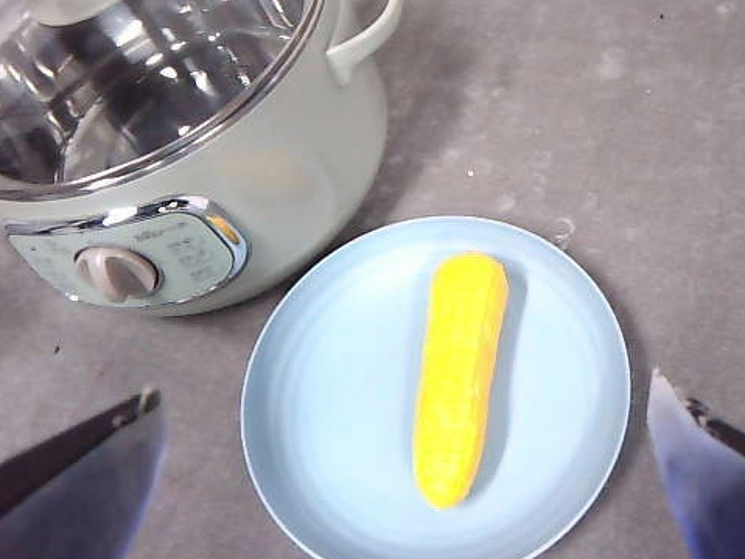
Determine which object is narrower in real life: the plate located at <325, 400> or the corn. corn
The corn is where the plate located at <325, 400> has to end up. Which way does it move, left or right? right
